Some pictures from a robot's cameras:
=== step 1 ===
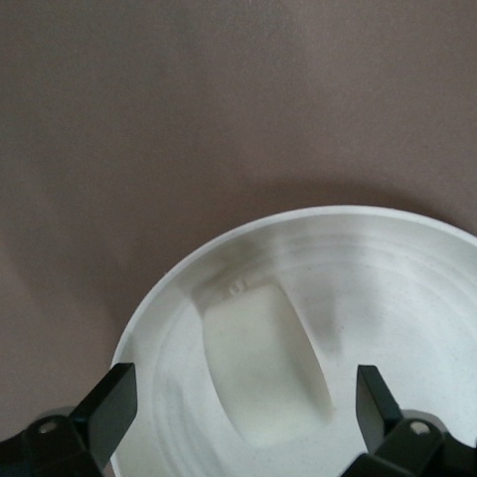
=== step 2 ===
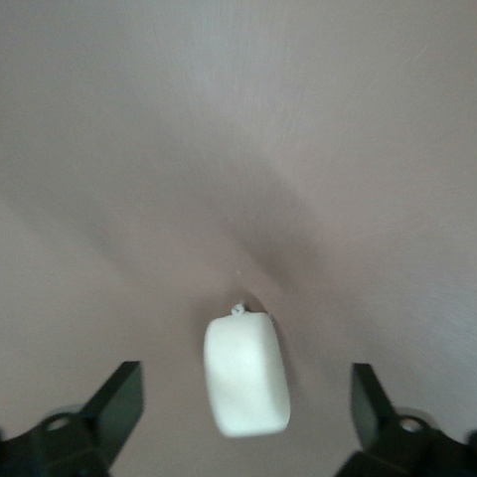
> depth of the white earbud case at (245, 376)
From the look of it, the white earbud case at (245, 376) is 19.7cm from the camera.
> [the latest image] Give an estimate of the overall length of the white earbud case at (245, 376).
Along its longest axis, the white earbud case at (245, 376) measures 6.9cm.
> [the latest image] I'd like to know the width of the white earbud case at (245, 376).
A grasp on the white earbud case at (245, 376) requires a jaw opening of about 4.3cm.
